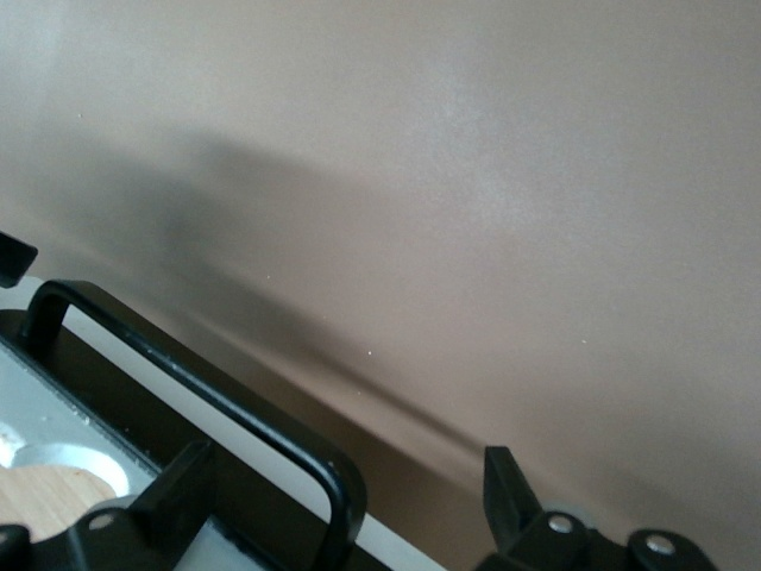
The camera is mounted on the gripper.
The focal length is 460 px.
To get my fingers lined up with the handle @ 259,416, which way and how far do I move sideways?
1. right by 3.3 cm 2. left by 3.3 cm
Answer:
2
